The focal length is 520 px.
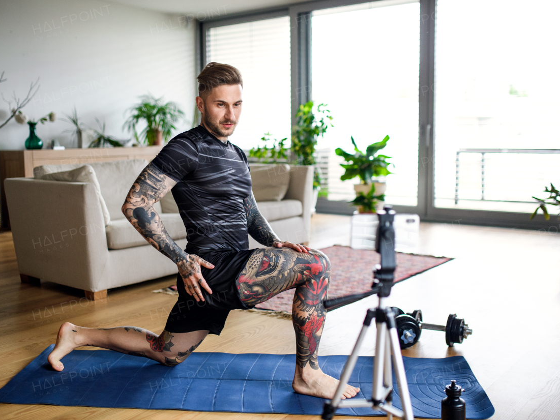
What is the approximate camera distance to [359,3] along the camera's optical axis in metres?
6.18

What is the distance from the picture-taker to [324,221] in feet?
19.8

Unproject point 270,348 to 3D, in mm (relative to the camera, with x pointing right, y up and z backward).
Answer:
(-44, -628, -2345)

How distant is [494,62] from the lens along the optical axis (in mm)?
5505

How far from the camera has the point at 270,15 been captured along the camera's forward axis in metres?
7.01

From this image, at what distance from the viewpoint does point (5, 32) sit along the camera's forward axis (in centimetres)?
555

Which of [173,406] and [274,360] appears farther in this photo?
[274,360]

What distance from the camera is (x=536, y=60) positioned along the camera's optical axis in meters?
5.26

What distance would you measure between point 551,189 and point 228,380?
3707 mm

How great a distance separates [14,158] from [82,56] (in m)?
1.67

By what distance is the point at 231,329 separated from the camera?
2.59 meters

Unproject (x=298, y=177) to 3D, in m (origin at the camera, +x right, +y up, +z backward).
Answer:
(0.16, 0.29, -4.66)

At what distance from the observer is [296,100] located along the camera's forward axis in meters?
6.85

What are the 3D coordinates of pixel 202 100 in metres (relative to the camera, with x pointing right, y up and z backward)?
(-0.27, 0.38, -1.76)

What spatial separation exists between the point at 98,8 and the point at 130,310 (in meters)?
4.97

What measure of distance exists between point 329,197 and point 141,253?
381cm

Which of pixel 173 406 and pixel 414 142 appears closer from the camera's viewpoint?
pixel 173 406

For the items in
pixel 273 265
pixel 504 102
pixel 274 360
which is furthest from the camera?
pixel 504 102

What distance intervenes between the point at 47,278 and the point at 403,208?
13.8 feet

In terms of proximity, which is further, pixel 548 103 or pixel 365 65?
pixel 365 65

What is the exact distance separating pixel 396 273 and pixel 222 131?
7.32 feet

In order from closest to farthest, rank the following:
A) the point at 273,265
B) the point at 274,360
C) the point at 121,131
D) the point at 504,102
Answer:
the point at 273,265
the point at 274,360
the point at 504,102
the point at 121,131

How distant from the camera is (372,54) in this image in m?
6.31
